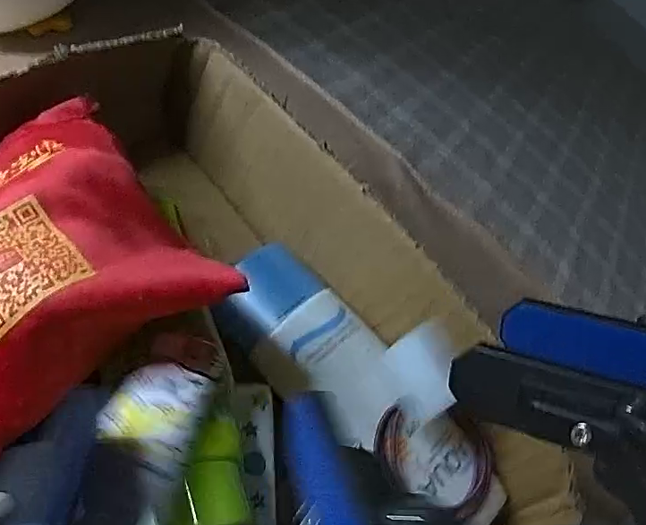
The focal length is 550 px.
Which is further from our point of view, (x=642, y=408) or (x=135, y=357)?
(x=135, y=357)

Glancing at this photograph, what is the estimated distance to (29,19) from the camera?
263 millimetres

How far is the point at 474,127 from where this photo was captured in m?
0.407

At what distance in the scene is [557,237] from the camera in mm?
375

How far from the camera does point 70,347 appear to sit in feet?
0.442

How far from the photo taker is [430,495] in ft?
0.604

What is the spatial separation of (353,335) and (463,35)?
0.413 meters

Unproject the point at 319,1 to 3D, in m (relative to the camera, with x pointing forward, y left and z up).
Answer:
(0.430, -0.006, 0.218)

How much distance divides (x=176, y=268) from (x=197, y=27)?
0.814ft

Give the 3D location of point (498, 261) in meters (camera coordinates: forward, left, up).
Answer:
(0.326, -0.109, 0.001)

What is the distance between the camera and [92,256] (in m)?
0.140

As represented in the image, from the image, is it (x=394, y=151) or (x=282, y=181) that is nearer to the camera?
(x=282, y=181)

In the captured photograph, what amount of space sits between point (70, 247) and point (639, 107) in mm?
759

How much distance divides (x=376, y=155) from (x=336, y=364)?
0.167m

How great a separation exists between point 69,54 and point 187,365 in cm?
13.2

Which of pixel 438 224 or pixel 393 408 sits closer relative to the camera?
pixel 393 408

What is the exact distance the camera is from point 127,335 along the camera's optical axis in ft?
0.488

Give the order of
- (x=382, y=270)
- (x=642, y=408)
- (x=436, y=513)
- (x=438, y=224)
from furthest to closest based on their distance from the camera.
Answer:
1. (x=438, y=224)
2. (x=382, y=270)
3. (x=642, y=408)
4. (x=436, y=513)

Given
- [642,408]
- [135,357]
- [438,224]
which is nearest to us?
[642,408]

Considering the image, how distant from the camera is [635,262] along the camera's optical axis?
0.412 m

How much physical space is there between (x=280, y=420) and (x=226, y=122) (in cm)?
13.1

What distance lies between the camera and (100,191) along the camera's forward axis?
0.518 ft

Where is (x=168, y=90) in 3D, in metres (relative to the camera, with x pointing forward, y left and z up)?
(0.244, 0.071, 0.081)
